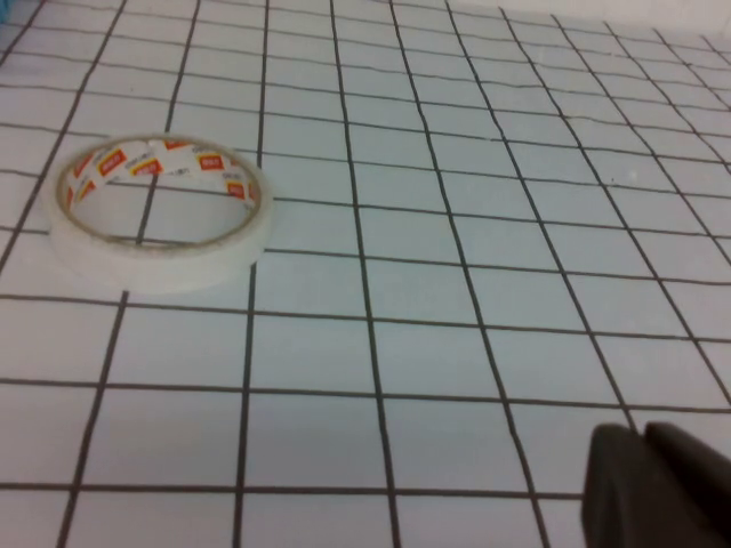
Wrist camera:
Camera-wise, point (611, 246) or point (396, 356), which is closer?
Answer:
point (396, 356)
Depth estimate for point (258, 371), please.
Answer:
~10.0 in
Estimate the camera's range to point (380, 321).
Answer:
~11.2 in
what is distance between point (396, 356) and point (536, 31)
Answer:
~15.5 in
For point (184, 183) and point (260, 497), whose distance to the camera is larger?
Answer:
point (184, 183)
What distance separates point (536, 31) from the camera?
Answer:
~22.2 in
